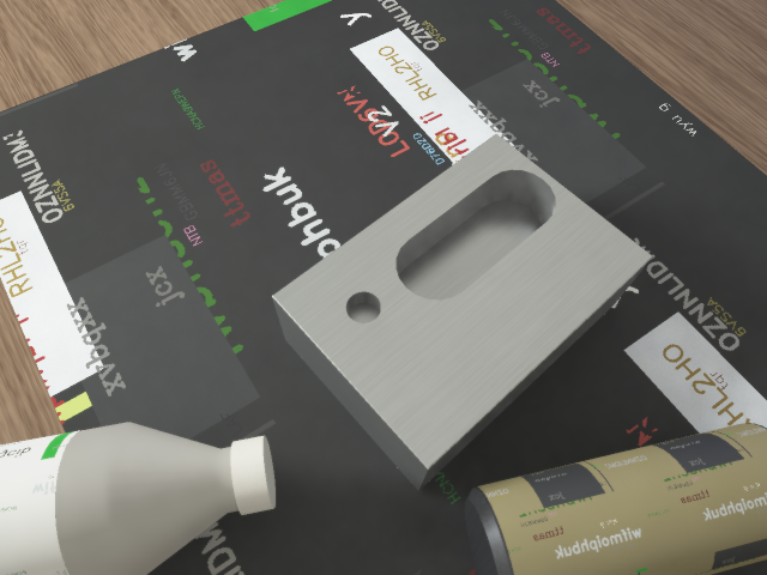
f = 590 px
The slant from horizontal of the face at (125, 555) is 58°.
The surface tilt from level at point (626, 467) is 44°.
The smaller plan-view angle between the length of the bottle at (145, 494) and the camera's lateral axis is 11°.
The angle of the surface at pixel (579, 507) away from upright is 73°.
